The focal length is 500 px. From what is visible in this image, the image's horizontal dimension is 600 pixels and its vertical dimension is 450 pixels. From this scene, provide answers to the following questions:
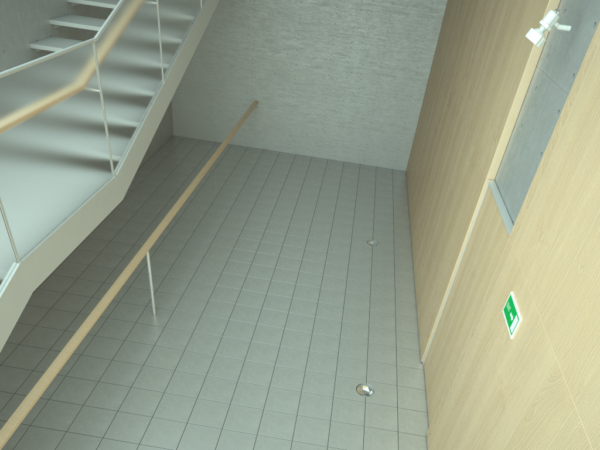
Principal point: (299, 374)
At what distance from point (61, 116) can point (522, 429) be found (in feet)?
11.8

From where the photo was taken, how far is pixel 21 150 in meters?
3.08

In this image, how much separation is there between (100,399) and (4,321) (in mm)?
1567

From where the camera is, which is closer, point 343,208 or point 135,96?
point 135,96

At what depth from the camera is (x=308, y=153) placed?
9.87 m

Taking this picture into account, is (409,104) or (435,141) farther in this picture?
(409,104)

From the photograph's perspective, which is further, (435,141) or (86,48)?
(435,141)

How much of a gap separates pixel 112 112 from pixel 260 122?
6135 millimetres

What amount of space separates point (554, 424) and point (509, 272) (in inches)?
50.8

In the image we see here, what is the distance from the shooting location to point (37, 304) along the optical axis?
5.55 m

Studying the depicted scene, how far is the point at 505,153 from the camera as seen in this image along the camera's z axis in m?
3.95

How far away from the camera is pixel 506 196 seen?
3.76 m

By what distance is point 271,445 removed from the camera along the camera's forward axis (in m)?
4.44

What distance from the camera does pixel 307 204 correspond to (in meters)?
8.22

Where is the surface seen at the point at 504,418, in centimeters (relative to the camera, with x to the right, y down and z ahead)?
(120, 26, 291)

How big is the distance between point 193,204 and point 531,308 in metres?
6.24

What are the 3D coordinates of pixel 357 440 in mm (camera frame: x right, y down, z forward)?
(525, 615, 4574)

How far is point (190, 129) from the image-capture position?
9.86 meters

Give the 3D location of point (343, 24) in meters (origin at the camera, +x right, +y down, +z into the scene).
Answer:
(0.73, -5.90, 8.40)

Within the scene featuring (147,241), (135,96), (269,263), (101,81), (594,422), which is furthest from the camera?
(269,263)

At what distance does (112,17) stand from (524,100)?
323 centimetres

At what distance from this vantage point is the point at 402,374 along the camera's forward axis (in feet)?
17.5

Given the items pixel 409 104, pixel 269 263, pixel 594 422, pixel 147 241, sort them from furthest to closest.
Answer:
1. pixel 409 104
2. pixel 269 263
3. pixel 147 241
4. pixel 594 422
